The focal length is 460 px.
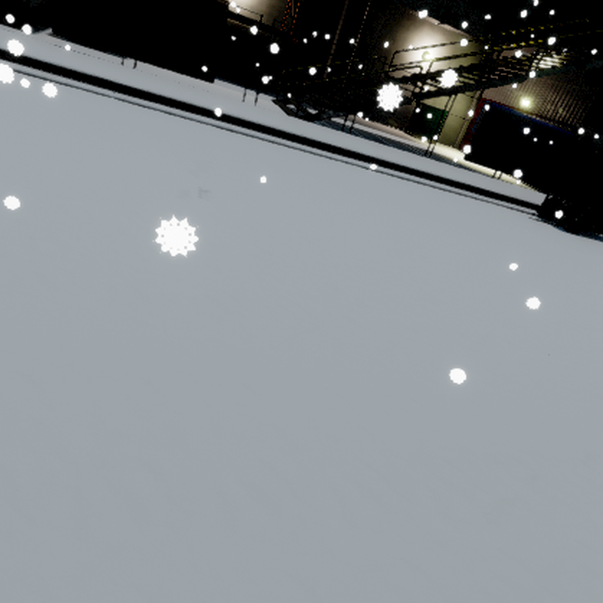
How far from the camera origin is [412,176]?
12.6 m

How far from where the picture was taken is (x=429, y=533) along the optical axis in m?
2.45

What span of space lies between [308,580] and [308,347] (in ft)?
6.29

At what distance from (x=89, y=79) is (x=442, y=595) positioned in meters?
10.8

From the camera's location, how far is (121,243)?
14.1ft

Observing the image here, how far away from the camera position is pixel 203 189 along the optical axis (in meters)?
6.40

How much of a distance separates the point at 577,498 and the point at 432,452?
1081 millimetres

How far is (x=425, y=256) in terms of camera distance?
22.5 feet

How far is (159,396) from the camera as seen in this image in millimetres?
2746

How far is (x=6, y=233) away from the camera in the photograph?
3.83 metres

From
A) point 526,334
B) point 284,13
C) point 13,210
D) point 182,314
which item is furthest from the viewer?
point 284,13

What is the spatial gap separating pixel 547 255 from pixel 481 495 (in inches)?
324

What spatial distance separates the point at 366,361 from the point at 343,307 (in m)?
0.86

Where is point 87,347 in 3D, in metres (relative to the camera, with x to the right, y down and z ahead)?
(-1.36, 0.30, 2.93)

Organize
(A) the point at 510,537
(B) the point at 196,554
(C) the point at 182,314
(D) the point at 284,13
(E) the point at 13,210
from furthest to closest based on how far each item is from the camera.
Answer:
(D) the point at 284,13, (E) the point at 13,210, (C) the point at 182,314, (A) the point at 510,537, (B) the point at 196,554

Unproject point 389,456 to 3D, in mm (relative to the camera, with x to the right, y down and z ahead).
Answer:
(559, 994, 2862)

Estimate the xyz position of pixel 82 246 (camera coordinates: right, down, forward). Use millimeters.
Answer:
(-1874, -457, 4018)

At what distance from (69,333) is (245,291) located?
161cm

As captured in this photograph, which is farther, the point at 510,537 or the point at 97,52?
the point at 97,52

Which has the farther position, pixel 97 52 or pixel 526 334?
pixel 97 52

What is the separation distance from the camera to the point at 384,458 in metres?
2.84

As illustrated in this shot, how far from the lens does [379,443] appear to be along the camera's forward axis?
2954 mm

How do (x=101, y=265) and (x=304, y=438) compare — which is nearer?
(x=304, y=438)
